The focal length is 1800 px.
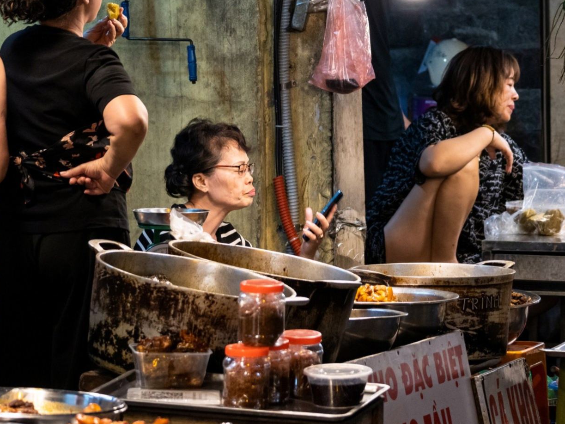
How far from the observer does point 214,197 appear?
7.13 m

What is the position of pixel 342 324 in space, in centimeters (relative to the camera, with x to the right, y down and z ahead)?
(14, 27, 433)

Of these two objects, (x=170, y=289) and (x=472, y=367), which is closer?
(x=170, y=289)

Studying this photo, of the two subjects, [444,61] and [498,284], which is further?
[444,61]

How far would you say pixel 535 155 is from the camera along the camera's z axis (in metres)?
17.3

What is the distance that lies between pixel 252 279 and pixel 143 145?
23.3 ft

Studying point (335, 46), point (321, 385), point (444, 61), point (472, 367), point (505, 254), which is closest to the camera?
point (321, 385)

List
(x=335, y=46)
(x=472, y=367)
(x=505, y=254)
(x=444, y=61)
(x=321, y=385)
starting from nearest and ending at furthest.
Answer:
(x=321, y=385) < (x=472, y=367) < (x=505, y=254) < (x=335, y=46) < (x=444, y=61)

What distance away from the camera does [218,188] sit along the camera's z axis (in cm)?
713

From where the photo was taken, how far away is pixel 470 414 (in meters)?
5.60

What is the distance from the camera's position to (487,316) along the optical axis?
5593 mm

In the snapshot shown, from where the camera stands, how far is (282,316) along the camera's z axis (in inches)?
150

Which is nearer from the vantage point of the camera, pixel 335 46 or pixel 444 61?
pixel 335 46

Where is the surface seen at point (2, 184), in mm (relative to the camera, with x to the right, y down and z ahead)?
(-894, -89, 5755)

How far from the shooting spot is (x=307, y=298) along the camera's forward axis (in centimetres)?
391

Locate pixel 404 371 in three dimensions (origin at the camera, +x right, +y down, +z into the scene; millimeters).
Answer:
(346, 450, 5097)

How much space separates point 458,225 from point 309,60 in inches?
67.0

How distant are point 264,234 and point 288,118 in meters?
0.71

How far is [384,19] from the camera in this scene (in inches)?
468

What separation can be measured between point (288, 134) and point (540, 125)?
6.90m

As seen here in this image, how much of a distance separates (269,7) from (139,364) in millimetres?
6909

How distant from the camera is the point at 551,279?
842cm

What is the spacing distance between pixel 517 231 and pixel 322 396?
212 inches
